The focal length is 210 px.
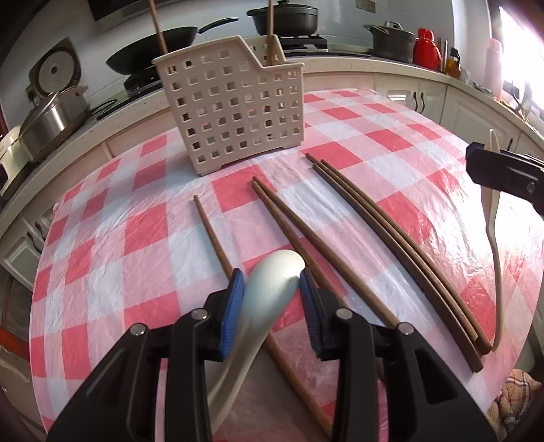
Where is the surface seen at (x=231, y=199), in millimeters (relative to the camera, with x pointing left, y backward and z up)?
(39, -203, 24)

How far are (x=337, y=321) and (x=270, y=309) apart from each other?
4.6 cm

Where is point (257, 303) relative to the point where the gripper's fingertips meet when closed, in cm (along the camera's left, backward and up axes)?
(0.7, 1.8, -1.0)

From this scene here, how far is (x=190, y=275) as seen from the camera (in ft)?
0.50

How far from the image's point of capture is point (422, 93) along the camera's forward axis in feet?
1.87

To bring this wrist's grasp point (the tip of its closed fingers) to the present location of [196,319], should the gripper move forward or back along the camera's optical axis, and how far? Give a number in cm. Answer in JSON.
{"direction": "back", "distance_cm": 5.6}

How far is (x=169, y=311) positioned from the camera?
0.13m

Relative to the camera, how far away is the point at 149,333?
6.7 cm

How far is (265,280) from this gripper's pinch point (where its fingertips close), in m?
0.01

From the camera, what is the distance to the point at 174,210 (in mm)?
203

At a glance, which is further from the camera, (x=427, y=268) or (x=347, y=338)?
(x=427, y=268)

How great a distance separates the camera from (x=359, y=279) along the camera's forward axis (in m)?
0.13

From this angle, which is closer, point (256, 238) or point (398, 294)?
point (398, 294)

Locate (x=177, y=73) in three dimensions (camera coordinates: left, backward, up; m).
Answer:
(0.086, -0.143, 0.138)

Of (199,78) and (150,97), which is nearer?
(199,78)

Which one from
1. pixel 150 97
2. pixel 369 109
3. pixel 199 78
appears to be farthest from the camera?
pixel 369 109

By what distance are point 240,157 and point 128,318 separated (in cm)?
20.5

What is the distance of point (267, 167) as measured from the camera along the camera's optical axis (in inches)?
9.06

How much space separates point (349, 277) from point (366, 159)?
0.16m

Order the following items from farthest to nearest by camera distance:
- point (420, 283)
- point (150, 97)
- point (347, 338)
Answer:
point (150, 97), point (420, 283), point (347, 338)

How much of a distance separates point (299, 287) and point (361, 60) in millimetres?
590

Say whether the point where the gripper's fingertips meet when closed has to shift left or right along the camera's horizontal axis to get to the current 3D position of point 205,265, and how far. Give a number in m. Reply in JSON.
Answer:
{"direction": "left", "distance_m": 0.051}

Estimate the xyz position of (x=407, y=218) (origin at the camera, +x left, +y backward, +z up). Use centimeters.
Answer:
(-12.4, -16.2, 0.5)

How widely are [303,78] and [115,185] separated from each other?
44.8cm

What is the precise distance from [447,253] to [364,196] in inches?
3.78

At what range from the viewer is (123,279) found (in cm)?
15.3

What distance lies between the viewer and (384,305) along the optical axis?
0.12 m
